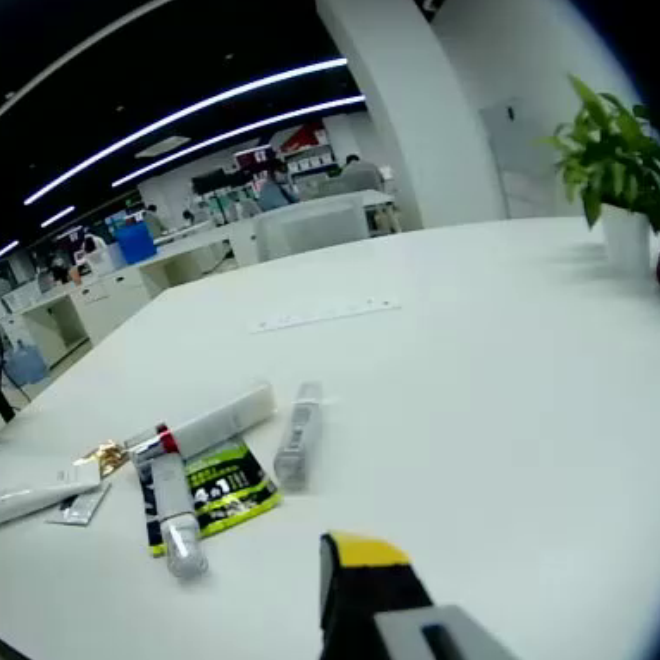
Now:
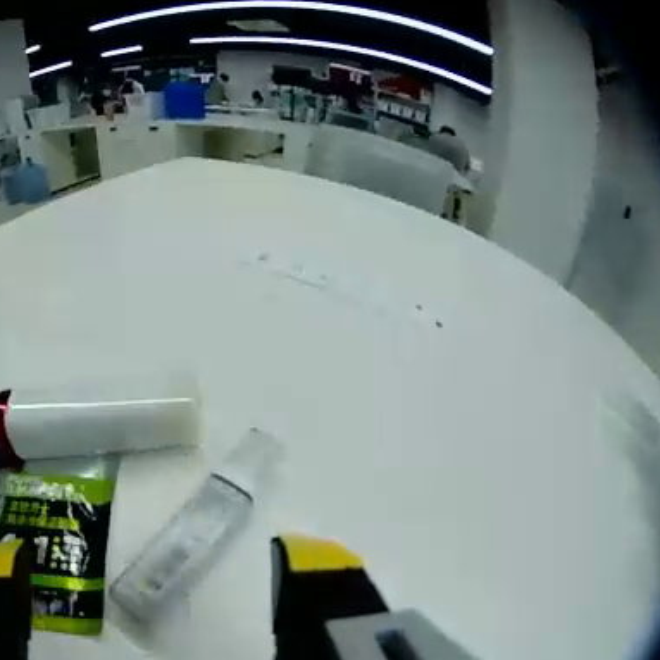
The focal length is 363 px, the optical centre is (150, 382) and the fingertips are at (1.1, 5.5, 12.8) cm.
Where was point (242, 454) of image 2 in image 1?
[304, 395]
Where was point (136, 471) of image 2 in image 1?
[252, 437]
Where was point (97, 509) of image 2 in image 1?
[242, 456]
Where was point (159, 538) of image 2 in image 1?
[284, 435]
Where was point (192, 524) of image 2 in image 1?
[296, 422]
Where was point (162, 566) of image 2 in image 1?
[293, 439]
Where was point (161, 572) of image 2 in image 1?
[294, 441]
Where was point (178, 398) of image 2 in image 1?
[259, 387]
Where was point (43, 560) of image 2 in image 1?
[228, 487]
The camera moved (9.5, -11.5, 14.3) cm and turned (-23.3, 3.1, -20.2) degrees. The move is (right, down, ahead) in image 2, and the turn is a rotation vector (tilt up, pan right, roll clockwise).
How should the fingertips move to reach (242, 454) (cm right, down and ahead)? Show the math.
Match in image 1: (304, 395)
Lens distortion: small
With the camera's turn undone = (304, 395) rotated by (23.3, -3.1, 20.2) degrees = (299, 298)
Shift in y = 298 - 454 = -156 px
Pixels from centre = 298 - 382 = -84 px
Depth = (focal length * move down - pixels from centre * move ahead) / shift = (363 * (-11.5) - (-84) * 14.3) / (-156) = (-4174.5 - (-1201.2)) / (-156) = -2973.3 / (-156) = 19.1 cm
Right of the camera ≈ 5.0 cm
Down from the camera ≈ 3.9 cm
Offset = (right, down, depth) - fingertips = (5.0, 3.9, 19.1) - (1.1, 5.5, 12.8) = (3.9, -1.6, 6.3) cm
Is that point where the fingertips would close? no
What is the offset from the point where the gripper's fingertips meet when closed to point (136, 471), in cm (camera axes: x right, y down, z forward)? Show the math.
Match in image 1: (252, 437)
Lens distortion: small
With the camera's turn undone = (252, 437) rotated by (23.3, -3.1, 20.2) degrees = (233, 319)
Shift in y = 319 - 471 = -152 px
Pixels from centre = 319 - 382 = -63 px
Depth = (focal length * move down - pixels from centre * move ahead) / shift = (363 * (-11.5) - (-63) * 14.3) / (-152) = (-4174.5 - (-900.9)) / (-152) = -3273.6 / (-152) = 21.5 cm
Right of the camera = (x - centre x) * depth / focal length = (136 - 150) * 21.5 / 363 = -0.8 cm
Down from the camera = (y - centre y) * depth / focal length = (471 - 382) * 21.5 / 363 = 5.3 cm
Offset = (right, down, depth) - fingertips = (-0.8, 5.3, 21.5) - (1.1, 5.5, 12.8) = (-1.9, -0.2, 8.7) cm
Is that point where the fingertips would close? no
